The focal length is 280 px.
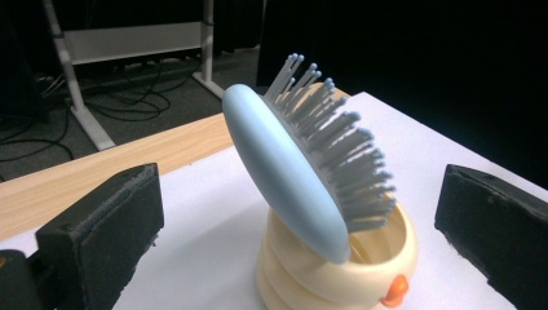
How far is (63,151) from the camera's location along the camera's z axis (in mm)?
1214

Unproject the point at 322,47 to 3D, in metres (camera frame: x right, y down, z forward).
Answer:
(0.236, -0.527, 1.366)

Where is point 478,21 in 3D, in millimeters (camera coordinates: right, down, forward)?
(584, -382, 793)

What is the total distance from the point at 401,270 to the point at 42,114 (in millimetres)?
1429

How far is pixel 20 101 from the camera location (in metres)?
1.08

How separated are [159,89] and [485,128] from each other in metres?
1.61

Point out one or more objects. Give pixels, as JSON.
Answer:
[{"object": "hairbrush", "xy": [304, 164]}]

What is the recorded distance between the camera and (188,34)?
1577mm

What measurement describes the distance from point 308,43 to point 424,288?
51.63 inches

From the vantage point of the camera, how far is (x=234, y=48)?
7.497 feet

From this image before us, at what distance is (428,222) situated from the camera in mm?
328

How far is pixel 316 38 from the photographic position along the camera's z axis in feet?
4.38

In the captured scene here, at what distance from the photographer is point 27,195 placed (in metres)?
0.29

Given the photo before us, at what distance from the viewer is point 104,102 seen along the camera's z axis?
150.3 cm

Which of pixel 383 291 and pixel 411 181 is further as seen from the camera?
pixel 411 181

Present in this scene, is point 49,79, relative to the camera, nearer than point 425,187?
No

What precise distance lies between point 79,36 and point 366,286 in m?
1.54

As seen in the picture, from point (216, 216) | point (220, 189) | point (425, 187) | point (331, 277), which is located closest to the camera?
point (331, 277)
